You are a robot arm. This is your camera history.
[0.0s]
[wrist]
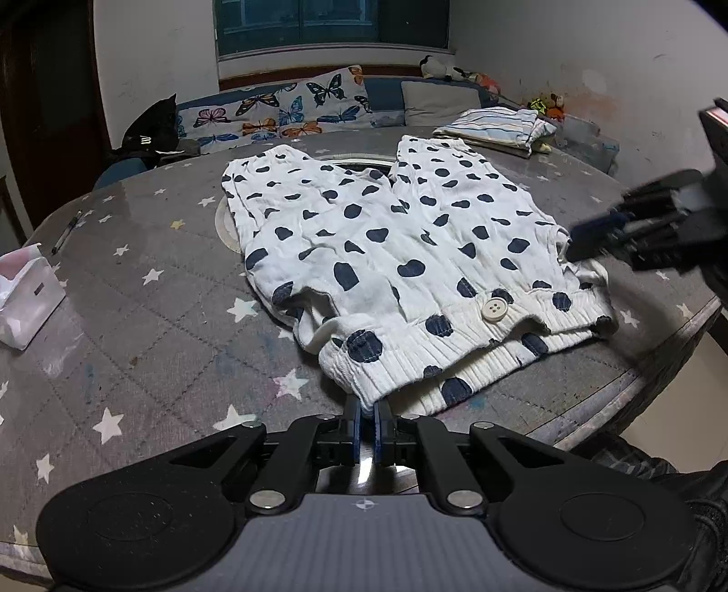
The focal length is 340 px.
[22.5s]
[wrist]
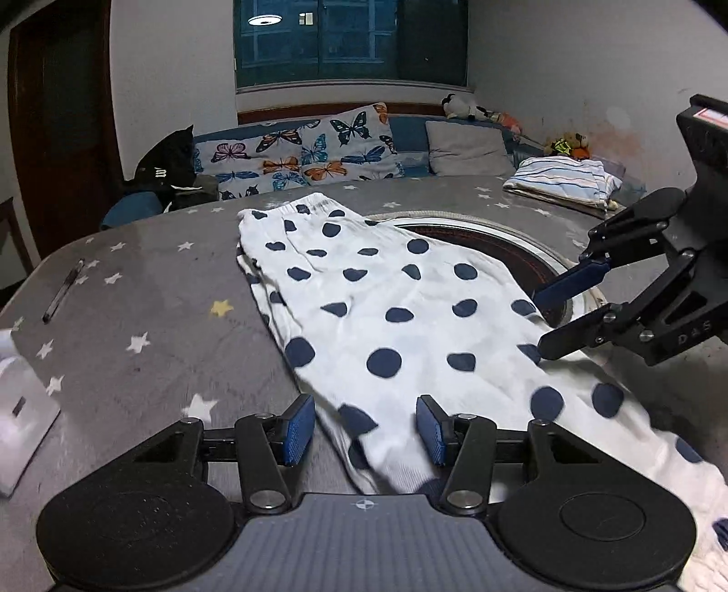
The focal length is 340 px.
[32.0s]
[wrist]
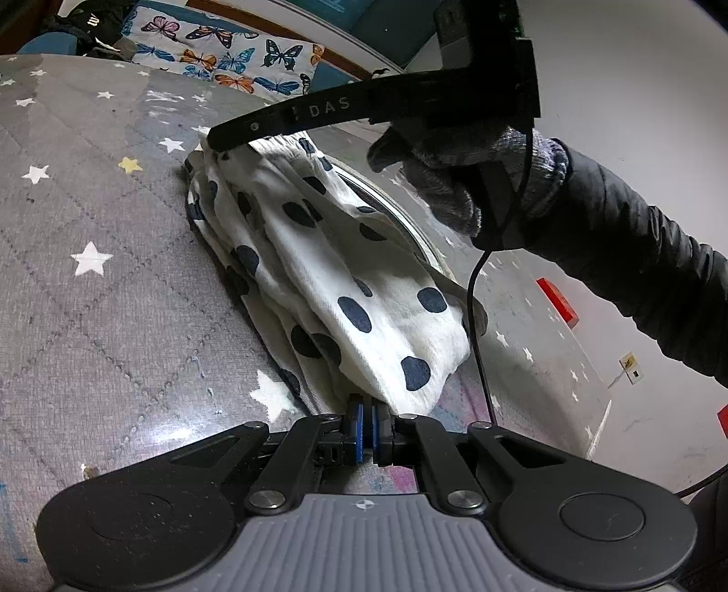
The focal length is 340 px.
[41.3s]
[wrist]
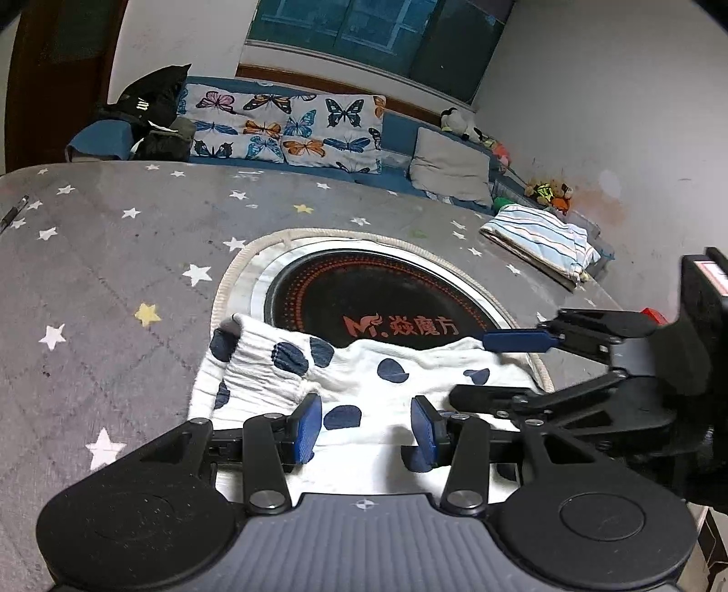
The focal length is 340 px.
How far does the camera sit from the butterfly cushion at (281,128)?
around 1.511 m
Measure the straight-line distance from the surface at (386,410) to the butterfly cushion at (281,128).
around 1.745 m
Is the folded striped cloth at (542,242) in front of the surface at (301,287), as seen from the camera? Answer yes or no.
no
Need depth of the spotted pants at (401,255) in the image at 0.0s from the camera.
around 0.257 m
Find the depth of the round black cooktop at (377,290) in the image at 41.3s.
around 0.321 m
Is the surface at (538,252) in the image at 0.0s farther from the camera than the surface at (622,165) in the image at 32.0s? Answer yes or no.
no
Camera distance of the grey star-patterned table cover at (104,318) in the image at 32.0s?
around 0.117 m
